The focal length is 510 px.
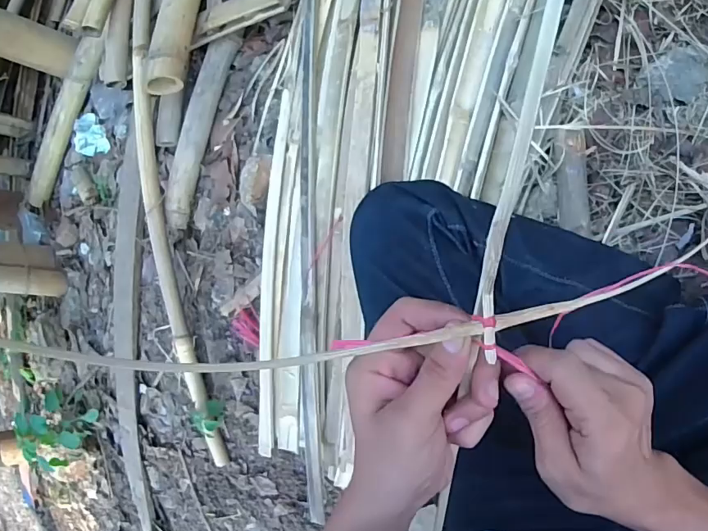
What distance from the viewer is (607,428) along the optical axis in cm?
21.8

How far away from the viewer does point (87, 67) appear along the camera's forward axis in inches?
37.01

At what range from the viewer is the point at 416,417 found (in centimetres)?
24.0

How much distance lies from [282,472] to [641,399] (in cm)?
67.6

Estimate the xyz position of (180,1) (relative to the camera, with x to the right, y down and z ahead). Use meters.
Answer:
(-0.303, -0.404, 0.694)

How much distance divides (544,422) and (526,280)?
0.231 m

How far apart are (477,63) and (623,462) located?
502 millimetres

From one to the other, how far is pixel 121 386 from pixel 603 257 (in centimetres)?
97.0

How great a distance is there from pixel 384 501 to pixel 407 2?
0.571m

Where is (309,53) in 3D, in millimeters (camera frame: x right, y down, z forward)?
(-78, -300, 685)

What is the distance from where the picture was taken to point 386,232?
0.479m

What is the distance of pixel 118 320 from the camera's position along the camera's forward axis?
976mm

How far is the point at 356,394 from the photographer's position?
263 mm

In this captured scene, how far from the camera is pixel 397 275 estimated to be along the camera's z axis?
0.474 metres

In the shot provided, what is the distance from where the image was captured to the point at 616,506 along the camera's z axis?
0.231m

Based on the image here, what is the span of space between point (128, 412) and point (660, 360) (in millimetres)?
967

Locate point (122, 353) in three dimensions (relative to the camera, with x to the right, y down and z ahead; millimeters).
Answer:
(-503, 176, 984)

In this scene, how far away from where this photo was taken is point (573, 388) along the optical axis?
228mm
